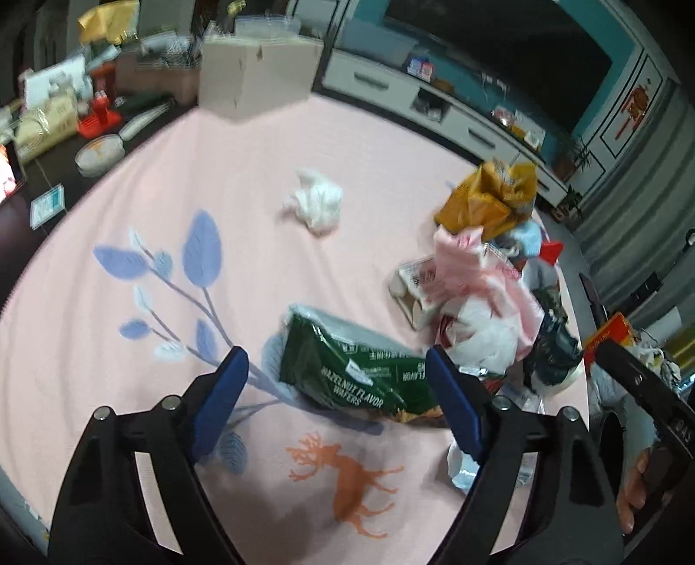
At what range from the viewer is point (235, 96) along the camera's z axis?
0.269 meters

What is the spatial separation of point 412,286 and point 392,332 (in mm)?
38

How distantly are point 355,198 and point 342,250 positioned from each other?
0.257 ft

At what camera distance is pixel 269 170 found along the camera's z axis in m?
0.257

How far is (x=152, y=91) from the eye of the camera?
0.948ft

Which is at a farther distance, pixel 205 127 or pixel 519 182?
pixel 205 127

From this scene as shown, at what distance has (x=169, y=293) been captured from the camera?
159 millimetres

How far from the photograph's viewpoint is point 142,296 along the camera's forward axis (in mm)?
150

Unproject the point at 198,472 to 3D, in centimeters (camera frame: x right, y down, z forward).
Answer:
(-7.8, 10.9, 10.6)

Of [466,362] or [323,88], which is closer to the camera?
[466,362]

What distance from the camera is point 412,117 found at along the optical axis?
147.4cm

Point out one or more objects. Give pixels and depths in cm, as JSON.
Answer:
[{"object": "pink cloth", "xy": [243, 226], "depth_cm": 20.8}, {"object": "green wafer bag", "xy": [348, 370], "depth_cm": 12.3}, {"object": "white box", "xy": [256, 78], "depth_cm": 26.4}, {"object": "crumpled tissue", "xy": [317, 204], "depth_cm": 20.7}]

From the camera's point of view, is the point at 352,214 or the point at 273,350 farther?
the point at 352,214

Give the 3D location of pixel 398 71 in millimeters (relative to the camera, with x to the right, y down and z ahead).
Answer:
(375, -1290, 1247)

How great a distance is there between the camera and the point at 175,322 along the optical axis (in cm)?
15.0

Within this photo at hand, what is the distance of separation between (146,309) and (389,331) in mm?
178

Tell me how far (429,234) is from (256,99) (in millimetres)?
291

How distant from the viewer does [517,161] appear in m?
1.462
